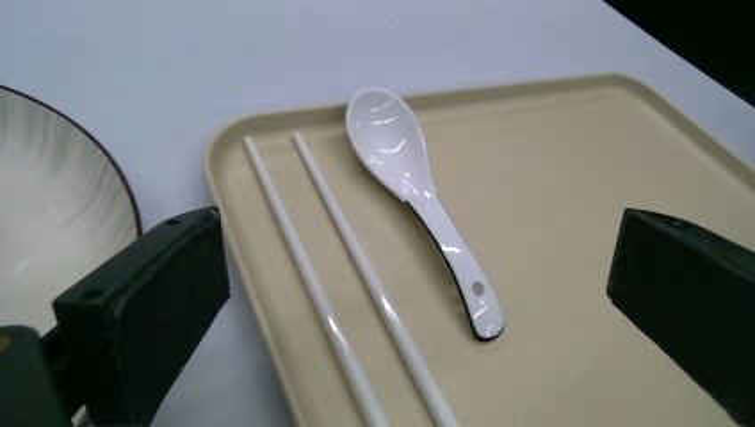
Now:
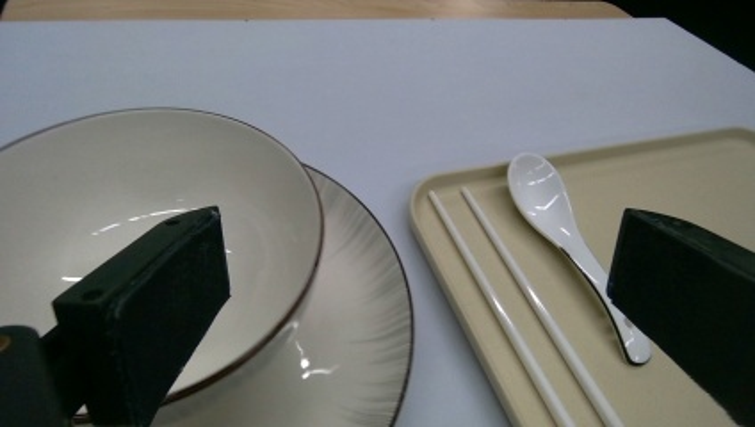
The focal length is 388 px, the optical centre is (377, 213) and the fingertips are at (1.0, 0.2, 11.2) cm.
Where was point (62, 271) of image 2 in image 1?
out of view
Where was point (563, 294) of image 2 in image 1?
[406, 259]
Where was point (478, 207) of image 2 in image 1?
[310, 156]
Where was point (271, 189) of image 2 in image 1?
out of view
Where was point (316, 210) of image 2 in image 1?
out of view
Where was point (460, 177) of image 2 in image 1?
[287, 119]
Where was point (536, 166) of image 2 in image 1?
[384, 103]
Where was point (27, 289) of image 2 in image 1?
out of view
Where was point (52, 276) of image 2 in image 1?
out of view
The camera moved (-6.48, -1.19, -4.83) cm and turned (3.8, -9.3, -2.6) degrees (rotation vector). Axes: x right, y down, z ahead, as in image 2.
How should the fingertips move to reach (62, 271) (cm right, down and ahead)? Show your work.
In image 1: out of view, so can't triangulate
Estimated depth ≈ 16.8 cm
Right of the camera ≈ -13.8 cm
Down from the camera ≈ 2.5 cm
From the fingertips = (right, down, depth) − fingertips = (-13.8, 2.5, 16.8) − (1.0, 0.2, 11.2) = (-14.8, 2.3, 5.6) cm
Is that point where the fingertips would close? no
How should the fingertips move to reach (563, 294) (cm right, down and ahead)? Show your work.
In image 1: (406, 259)
Lens distortion: small
Corrected for the turn = (406, 259) rotated by (-3.8, 9.3, 2.6) degrees = (469, 290)
Parallax in x = 469 − 563 = -94 px
Pixels from centre = 469 − 377 = 92 px
Depth = (focal length × move right − pixels from centre × move ahead) ÷ parallax = (388 × (-6.48) − 92 × (-4.83)) ÷ (-94) = (-2514.24 − (-444.36)) ÷ (-94) = -2069.88 ÷ (-94) = 22.0 cm
Right of the camera = (x − centre x) × depth ÷ focal length = (563 − 377) × 22.0 ÷ 388 = 10.5 cm
Down from the camera = (y − centre y) × depth ÷ focal length = (294 − 213) × 22.0 ÷ 388 = 4.6 cm
From the fingertips = (right, down, depth) − fingertips = (10.5, 4.6, 22.0) − (1.0, 0.2, 11.2) = (9.5, 4.4, 10.8) cm
Is that point where the fingertips would close? no
